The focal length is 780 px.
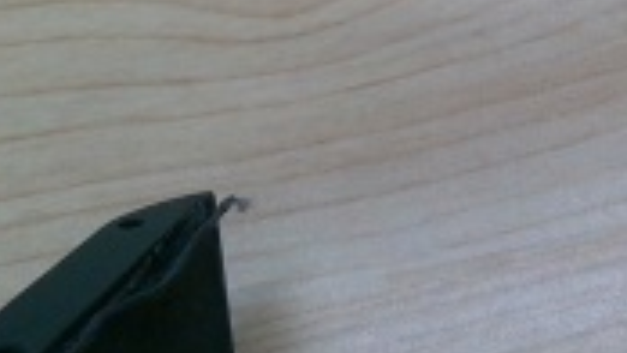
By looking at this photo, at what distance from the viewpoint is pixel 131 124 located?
127 mm

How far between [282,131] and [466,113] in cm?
2.7

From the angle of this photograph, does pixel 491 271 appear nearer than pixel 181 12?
Yes

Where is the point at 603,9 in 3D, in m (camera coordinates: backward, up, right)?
(-0.120, 0.027, 0.046)

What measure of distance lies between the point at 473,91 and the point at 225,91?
3.8 cm

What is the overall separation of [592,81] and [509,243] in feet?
0.098

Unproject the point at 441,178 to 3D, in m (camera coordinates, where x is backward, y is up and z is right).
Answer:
(-0.112, 0.000, 0.019)

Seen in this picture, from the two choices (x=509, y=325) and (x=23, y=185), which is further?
(x=23, y=185)

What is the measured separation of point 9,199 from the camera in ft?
0.410

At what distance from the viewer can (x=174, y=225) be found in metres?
0.086

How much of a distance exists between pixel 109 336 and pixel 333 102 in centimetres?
6.0

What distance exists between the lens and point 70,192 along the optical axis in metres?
0.123

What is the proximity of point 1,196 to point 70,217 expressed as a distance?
0.038ft

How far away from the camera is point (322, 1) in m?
0.131

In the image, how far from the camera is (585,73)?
115 millimetres

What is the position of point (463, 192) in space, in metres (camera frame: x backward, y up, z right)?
(-0.110, -0.002, 0.021)

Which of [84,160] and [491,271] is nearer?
[491,271]

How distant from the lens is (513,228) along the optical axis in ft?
0.347

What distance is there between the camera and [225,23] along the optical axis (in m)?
0.133

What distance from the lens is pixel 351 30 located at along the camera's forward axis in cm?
12.7

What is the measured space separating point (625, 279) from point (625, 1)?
48 millimetres
